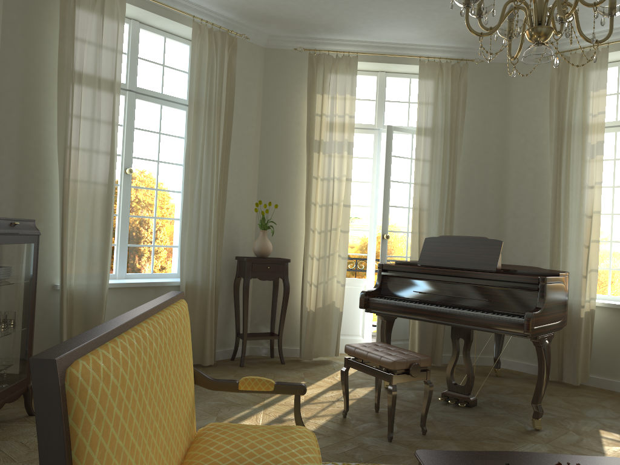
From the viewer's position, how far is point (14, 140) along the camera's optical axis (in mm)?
4228

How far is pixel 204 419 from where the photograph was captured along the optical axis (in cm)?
390

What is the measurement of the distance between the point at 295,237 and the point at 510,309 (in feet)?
8.81

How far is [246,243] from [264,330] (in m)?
1.01

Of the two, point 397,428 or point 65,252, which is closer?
point 397,428

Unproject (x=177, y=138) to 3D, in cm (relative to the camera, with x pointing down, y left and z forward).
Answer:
(-99, 140, 567)

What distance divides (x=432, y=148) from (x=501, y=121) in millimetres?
941

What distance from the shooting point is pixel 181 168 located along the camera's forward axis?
5.73 m

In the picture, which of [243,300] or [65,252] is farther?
[243,300]

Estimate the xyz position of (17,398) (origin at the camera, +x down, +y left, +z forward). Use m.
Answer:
(1.11, 1.96, 3.60)

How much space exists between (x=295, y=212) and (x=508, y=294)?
270 cm

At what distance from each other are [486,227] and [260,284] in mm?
2677

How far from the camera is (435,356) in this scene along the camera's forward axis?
595cm

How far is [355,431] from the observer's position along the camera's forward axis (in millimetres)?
3808

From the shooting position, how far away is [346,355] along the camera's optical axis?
20.8ft

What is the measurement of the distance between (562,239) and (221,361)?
12.4ft

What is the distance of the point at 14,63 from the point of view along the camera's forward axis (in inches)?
166

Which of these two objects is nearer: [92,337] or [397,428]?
[92,337]

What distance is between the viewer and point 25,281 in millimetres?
3603

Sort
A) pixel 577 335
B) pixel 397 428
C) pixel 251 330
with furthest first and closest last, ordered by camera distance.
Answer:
pixel 251 330 → pixel 577 335 → pixel 397 428

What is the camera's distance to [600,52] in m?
5.39

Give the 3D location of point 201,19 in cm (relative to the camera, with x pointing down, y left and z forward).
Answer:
(-209, 106, 526)

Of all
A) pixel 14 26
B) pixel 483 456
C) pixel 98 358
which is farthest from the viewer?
pixel 14 26
